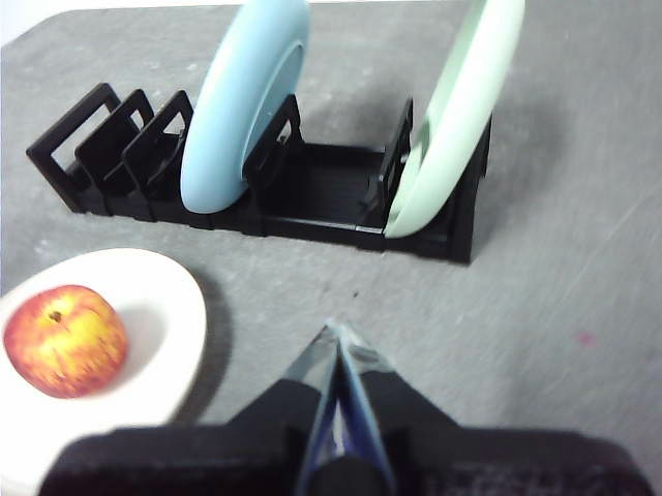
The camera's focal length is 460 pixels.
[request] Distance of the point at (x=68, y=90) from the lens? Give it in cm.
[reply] Its depth is about 67.7 centimetres.
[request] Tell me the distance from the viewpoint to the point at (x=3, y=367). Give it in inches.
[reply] Roughly 14.0 inches.
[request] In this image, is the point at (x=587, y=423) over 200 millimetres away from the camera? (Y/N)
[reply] Y
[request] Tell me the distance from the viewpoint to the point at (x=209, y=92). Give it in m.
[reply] 0.287 metres.
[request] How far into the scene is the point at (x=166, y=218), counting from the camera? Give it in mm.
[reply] 452 millimetres, roughly.
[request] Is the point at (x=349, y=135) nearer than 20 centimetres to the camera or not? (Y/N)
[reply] N
